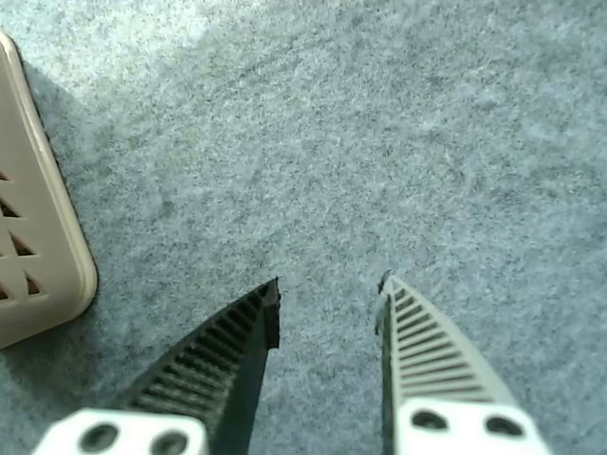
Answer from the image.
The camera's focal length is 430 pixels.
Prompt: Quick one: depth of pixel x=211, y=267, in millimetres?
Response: ~185 millimetres.

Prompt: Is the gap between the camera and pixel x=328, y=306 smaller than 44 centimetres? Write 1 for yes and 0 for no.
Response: 1

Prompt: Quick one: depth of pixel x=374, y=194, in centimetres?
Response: ~18 centimetres.

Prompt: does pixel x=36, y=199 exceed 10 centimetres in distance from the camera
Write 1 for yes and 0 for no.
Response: 1

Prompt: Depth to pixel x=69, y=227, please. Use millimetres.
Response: ~189 millimetres.

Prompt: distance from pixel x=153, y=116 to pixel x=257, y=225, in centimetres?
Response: ~7 centimetres.

